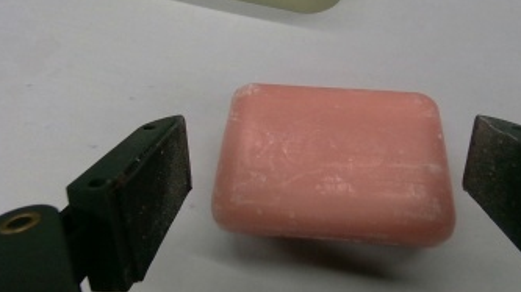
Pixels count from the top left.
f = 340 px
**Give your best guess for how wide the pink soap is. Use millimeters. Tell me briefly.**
About 51 mm, judging by the image.

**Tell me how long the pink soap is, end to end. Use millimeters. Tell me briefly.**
73 mm, roughly.

